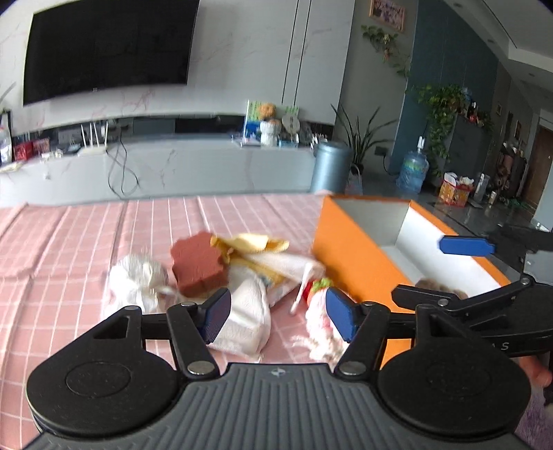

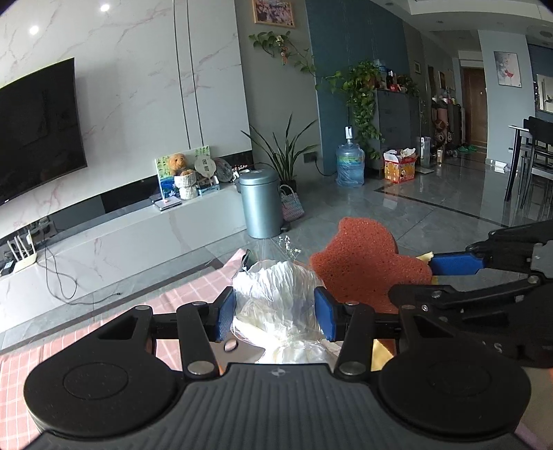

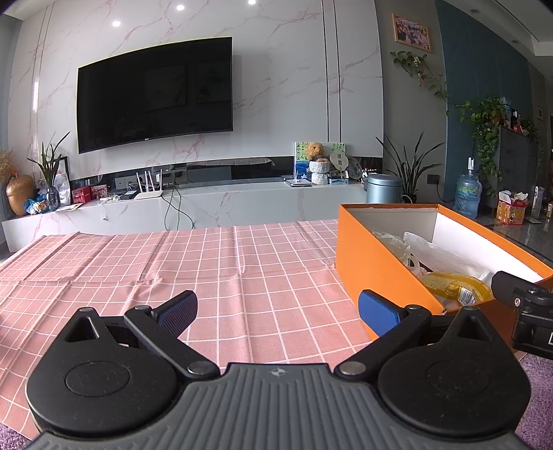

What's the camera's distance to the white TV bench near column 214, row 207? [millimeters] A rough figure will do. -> around 1626 mm
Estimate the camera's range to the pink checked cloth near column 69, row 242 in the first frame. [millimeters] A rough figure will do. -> around 379 mm
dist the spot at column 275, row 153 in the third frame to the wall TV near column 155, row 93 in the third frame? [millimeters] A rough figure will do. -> around 971 mm
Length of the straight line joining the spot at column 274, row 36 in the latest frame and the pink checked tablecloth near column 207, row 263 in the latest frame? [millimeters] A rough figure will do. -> around 1794 mm
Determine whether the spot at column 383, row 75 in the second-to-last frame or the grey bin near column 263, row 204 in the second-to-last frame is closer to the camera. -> the grey bin near column 263, row 204 in the second-to-last frame
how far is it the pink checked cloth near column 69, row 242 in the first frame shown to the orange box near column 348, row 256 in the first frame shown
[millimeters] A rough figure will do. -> around 501 mm
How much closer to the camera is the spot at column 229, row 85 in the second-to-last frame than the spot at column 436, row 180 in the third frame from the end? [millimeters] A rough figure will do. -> 733 mm
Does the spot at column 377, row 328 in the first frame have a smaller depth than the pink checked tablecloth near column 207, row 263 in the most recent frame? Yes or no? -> yes
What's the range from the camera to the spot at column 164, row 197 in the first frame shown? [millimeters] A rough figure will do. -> around 1529 mm
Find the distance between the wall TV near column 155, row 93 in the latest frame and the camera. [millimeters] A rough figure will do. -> around 1427 mm
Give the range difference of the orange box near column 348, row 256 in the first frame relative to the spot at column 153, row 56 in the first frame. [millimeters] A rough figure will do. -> around -812 mm
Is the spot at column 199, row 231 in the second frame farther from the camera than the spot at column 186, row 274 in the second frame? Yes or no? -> yes
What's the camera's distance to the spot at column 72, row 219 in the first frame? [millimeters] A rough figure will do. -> around 441 mm
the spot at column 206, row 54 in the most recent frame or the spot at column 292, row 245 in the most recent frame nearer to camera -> the spot at column 292, row 245 in the most recent frame
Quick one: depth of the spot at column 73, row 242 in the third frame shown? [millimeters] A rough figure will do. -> around 590 mm
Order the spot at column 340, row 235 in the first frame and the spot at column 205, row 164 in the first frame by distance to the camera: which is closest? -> the spot at column 340, row 235 in the first frame
